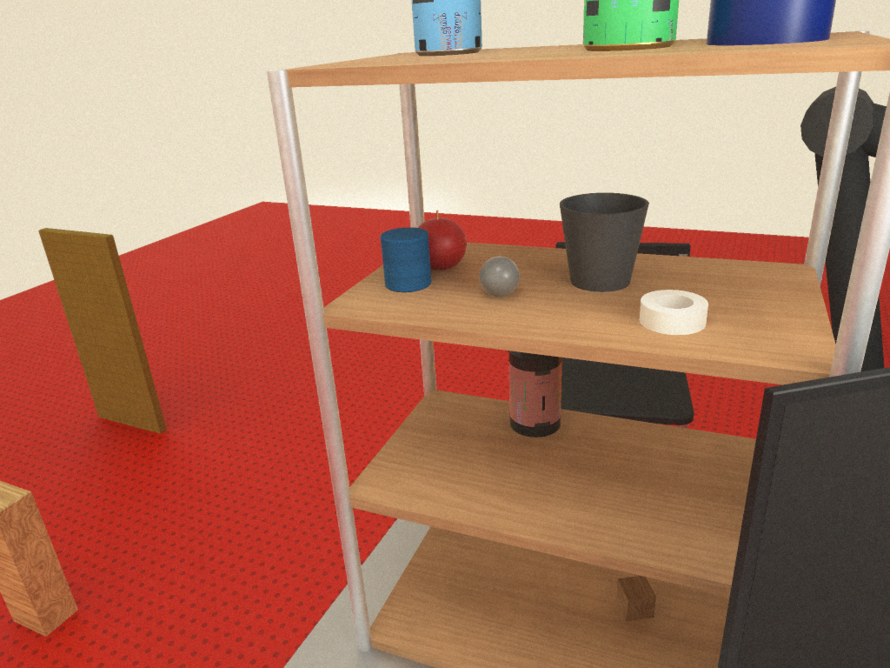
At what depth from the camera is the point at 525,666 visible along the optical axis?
78.1 centimetres

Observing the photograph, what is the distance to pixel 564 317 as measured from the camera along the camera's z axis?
0.603 meters

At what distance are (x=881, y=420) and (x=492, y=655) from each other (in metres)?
0.555

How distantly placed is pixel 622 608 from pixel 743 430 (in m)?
2.025

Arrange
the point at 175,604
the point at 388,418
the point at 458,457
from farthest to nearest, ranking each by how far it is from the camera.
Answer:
the point at 388,418 > the point at 175,604 > the point at 458,457

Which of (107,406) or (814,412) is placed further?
(107,406)

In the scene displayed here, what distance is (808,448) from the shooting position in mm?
403

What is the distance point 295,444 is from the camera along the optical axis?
2715 millimetres

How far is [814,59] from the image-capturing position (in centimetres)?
41.1

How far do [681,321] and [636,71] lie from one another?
207 mm

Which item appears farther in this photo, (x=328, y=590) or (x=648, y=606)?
(x=328, y=590)

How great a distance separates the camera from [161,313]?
4.113 metres

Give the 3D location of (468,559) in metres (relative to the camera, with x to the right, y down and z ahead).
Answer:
(0.034, 0.320, 0.942)

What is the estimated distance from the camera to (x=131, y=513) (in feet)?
7.800

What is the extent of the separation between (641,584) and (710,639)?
0.097 metres

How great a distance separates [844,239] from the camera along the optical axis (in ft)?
2.401

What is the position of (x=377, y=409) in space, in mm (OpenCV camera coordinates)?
(-298, 332, 2933)
